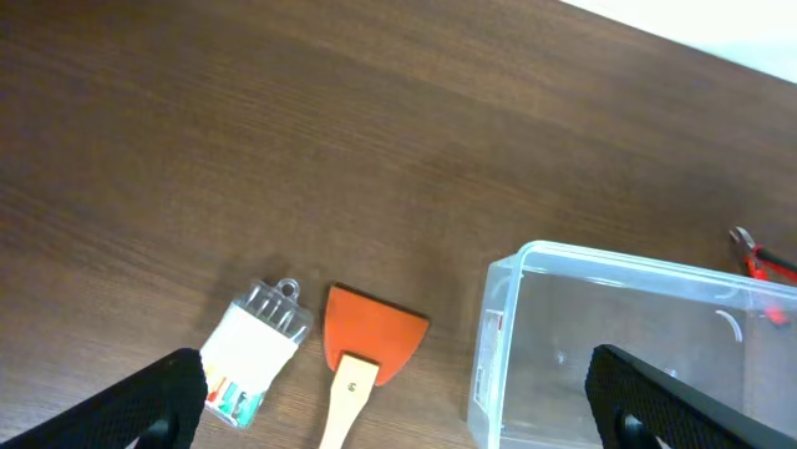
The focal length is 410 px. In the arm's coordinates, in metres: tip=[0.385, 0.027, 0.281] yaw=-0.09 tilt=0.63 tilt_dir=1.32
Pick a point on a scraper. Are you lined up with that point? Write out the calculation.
Scraper: at (375, 332)
Spot straight below the gripper: (363, 313)
Offset right in the picture ≈ 0.011 m
Offset up in the picture ≈ -0.018 m
Picture right, in the arm's axes = (cos(yaw), sin(yaw)) = (cos(-0.09), sin(-0.09)) = (0.996, -0.090)
Picture up, in the arm's axes = (-sin(yaw), cos(yaw)) = (0.090, 0.996)
Move = offset right × picture right + offset up × picture up = 0.011 × (0.996, -0.090) + (-0.018) × (0.090, 0.996) = (0.009, -0.019) m
Goal = tip + move = (0.385, 0.027) + (0.009, -0.019) = (0.394, 0.008) m
Length of the move = √(0.009² + (-0.019)²) = 0.021 m
Lined up (within 0.02 m)? 0.021 ≥ 0.02, so no
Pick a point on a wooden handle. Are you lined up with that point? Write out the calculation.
Wooden handle: at (355, 376)
Spot straight below the gripper: (363, 313)
Offset right in the picture ≈ -0.006 m
Offset up in the picture ≈ -0.055 m
Picture right, in the arm's axes = (cos(yaw), sin(yaw)) = (cos(-0.09), sin(-0.09)) = (0.996, -0.090)
Picture up, in the arm's axes = (-sin(yaw), cos(yaw)) = (0.090, 0.996)
Move = offset right × picture right + offset up × picture up = -0.006 × (0.996, -0.090) + (-0.055) × (0.090, 0.996) = (-0.011, -0.054) m
Goal = tip + move = (0.385, 0.027) + (-0.011, -0.054) = (0.374, -0.027) m
Length of the move = √((-0.011)² + (-0.054)²) = 0.055 m
Lined up (within 0.02 m)? 0.055 ≥ 0.02, so no
